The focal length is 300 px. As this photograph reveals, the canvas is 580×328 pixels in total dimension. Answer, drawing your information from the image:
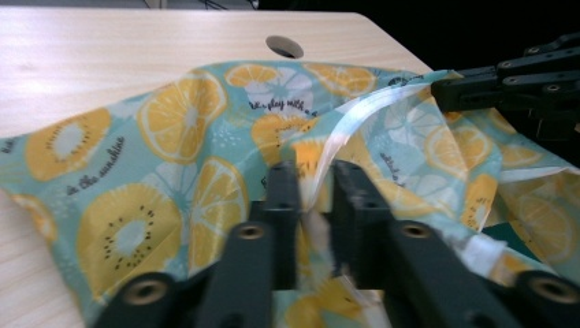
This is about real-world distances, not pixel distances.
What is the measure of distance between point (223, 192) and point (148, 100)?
6.8 cm

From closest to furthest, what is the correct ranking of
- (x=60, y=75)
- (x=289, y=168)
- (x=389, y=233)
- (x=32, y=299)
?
(x=389, y=233), (x=289, y=168), (x=32, y=299), (x=60, y=75)

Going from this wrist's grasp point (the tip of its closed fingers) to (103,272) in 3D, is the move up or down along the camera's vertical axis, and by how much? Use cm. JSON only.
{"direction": "down", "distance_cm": 4.0}

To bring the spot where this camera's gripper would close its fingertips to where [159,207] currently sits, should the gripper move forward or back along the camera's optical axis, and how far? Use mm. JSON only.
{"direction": "forward", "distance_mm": 30}

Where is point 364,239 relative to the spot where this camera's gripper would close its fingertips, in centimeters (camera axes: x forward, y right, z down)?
(-3.6, 1.0, 1.2)

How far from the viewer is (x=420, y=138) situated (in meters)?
0.187

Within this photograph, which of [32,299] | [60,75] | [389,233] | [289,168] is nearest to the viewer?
[389,233]

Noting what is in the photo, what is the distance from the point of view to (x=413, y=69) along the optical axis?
470mm

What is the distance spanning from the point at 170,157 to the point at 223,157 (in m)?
0.028

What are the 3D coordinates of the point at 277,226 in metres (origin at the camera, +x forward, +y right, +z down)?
(0.078, -0.003, 0.016)

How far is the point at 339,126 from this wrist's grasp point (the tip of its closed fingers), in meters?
0.043

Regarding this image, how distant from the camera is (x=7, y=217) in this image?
0.508ft

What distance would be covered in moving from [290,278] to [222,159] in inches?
3.21

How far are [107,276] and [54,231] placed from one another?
30mm

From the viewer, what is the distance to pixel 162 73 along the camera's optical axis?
268 mm

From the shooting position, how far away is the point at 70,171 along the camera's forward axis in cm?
13.8

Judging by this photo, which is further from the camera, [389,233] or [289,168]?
[289,168]

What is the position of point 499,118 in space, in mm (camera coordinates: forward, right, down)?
(227, 162, -36)

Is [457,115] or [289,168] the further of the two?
[457,115]

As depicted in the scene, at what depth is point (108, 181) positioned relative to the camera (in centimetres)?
13.9

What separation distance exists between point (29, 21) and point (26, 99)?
0.100 m

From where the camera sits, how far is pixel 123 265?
0.133 m

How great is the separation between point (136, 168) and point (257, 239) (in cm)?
10.3

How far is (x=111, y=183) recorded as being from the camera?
5.48 inches

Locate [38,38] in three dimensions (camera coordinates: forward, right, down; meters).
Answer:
(0.243, -0.207, -0.104)

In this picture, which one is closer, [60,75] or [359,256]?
[359,256]

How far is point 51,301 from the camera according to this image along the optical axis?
14.0 centimetres
